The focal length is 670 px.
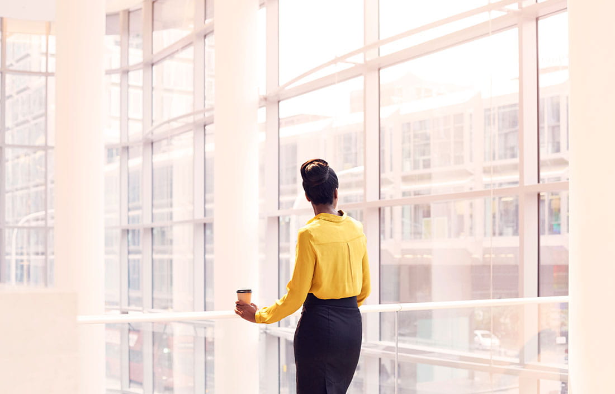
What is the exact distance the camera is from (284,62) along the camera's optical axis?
873 centimetres

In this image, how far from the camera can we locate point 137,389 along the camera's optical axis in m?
3.98

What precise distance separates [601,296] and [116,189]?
40.5 feet

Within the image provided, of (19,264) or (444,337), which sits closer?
(444,337)

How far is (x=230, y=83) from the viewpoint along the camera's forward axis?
701 centimetres

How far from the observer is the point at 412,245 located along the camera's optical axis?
6617 mm

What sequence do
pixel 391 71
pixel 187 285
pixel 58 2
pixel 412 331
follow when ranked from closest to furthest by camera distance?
1. pixel 412 331
2. pixel 391 71
3. pixel 58 2
4. pixel 187 285

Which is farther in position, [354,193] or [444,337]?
[354,193]

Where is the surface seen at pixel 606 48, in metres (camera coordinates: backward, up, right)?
(-2.23, 0.49, 0.99)

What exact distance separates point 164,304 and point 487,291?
295 inches

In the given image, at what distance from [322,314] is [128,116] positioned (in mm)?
11332

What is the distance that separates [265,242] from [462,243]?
357 cm

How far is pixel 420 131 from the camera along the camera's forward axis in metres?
6.50

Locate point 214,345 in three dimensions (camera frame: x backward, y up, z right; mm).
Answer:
(-4453, -977, -611)

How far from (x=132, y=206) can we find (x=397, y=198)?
7876mm

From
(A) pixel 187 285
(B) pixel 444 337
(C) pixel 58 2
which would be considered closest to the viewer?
(B) pixel 444 337

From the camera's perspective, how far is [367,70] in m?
7.02

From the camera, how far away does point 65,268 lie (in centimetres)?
819

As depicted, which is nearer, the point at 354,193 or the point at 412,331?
the point at 412,331

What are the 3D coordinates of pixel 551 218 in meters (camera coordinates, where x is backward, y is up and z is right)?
(-5.23, -0.17, 1.89)

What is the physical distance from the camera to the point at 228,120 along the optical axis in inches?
277

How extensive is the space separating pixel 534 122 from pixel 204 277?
6.75 m

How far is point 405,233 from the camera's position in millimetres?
6676
